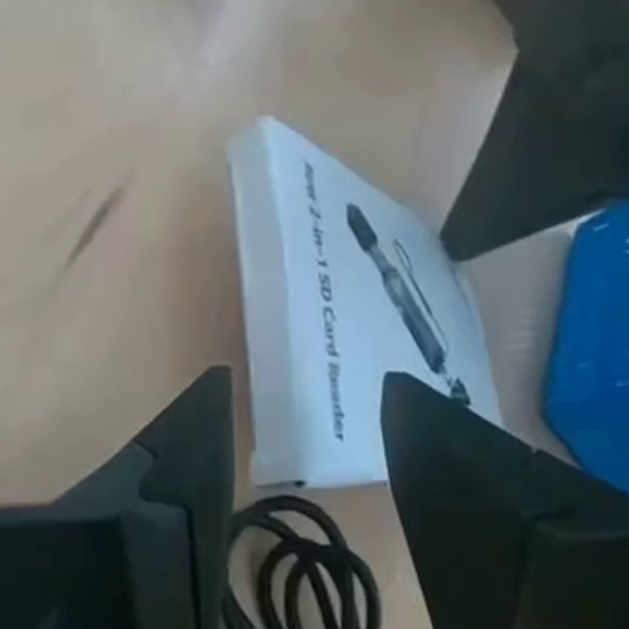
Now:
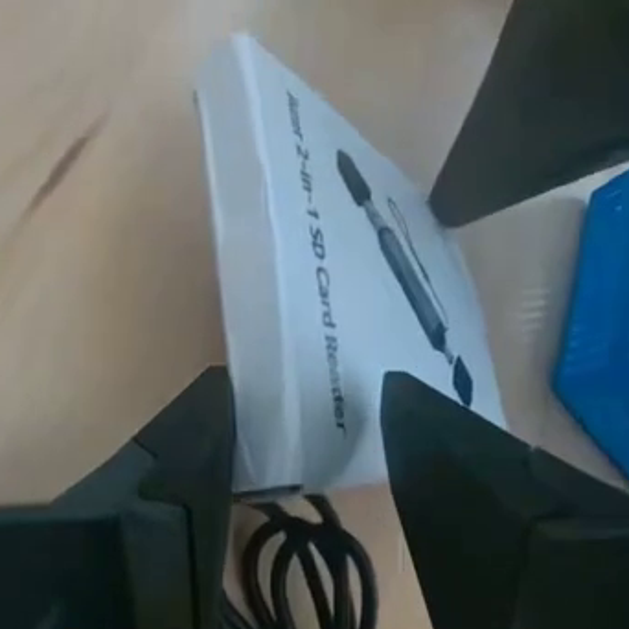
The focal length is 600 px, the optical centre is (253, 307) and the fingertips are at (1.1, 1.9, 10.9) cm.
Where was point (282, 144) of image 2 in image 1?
[297, 206]
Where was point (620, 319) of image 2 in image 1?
[603, 349]
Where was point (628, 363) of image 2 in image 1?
[611, 391]
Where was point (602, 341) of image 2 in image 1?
[587, 370]
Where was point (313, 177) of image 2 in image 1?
[324, 232]
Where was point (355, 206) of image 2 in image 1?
[362, 252]
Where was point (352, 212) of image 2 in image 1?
[359, 256]
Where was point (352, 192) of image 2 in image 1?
[359, 239]
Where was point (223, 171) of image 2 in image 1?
[252, 236]
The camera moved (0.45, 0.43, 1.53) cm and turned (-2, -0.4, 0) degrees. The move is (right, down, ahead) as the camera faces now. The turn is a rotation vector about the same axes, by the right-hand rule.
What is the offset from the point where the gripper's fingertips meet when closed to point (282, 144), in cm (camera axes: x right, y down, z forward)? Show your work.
Match in image 1: (297, 206)
Lens distortion: small
Corrected for the turn = (297, 206) rotated by (2, 0.4, 0) degrees = (302, 184)
Parallax in y = 184 − 144 = 40 px
Pixels from centre = 184 − 307 = -123 px
Depth = (focal length × move down − pixels from centre × move ahead) / parallax = (600 × 0.43 − (-123) × 1.53) / 40 = (258 − (-188.19)) / 40 = 446.19 / 40 = 11.2 cm
Right of the camera = (x − centre x) × depth / focal length = (282 − 253) × 11.2 / 600 = 0.5 cm
Down from the camera = (y − centre y) × depth / focal length = (144 − 307) × 11.2 / 600 = -3.0 cm
From the fingertips = (right, down, depth) − fingertips = (0.5, -3.0, 11.2) − (1.1, 1.9, 10.9) = (-0.6, -4.9, 0.3) cm
Would the fingertips close on that exact spot? no
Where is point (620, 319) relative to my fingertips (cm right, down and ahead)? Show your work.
Match in image 1: (603, 349)
Lens distortion: small
Corrected for the turn = (603, 349) rotated by (2, 0.4, 0) degrees = (608, 328)
Parallax in x = 608 − 620 = -12 px
Pixels from centre = 608 − 253 = 355 px
Depth = (focal length × move right − pixels from centre × move ahead) / parallax = (600 × 0.45 − 355 × 1.53) / (-12) = (270 − 543.15) / (-12) = -273.15 / (-12) = 22.8 cm
Right of the camera ≈ 14.1 cm
Down from the camera ≈ 0.4 cm
From the fingertips = (right, down, depth) − fingertips = (14.1, 0.4, 22.8) − (1.1, 1.9, 10.9) = (13.0, -1.5, 11.9) cm
Would the fingertips close on that exact spot? no
